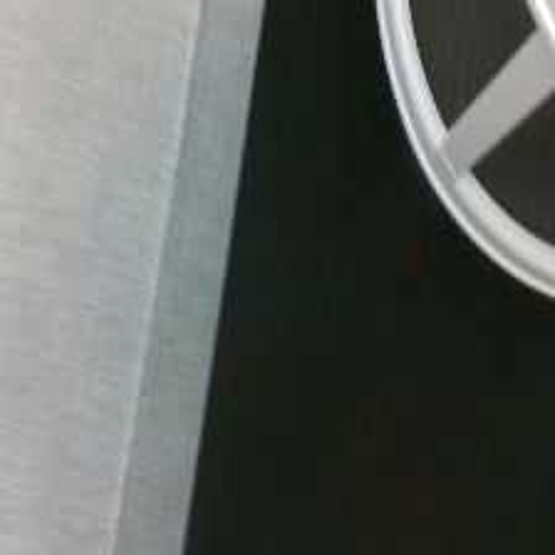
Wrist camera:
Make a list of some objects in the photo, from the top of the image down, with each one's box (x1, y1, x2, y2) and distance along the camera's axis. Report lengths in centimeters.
1. light gray fabric: [0, 0, 260, 555]; 40.1 cm
2. white round ring: [377, 0, 555, 297]; 40.0 cm

